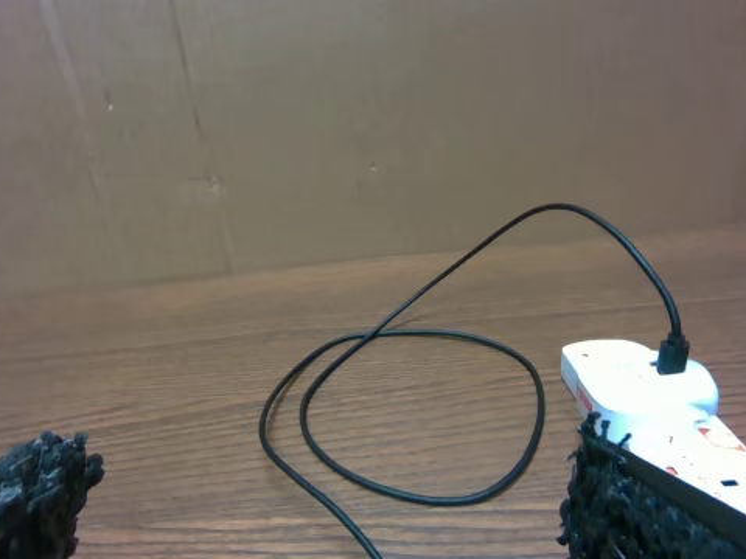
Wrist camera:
Query: What's the lateral misalignment of the black plug relative to the jaws? A rough figure will do. Reply in plain English.
Result: Roughly 7 in to the right for the black plug.
Query: how far forward must the claw go to be level with the black plug
A rough figure will do. Reply in plain English.
Result: About 7 in, forward only.
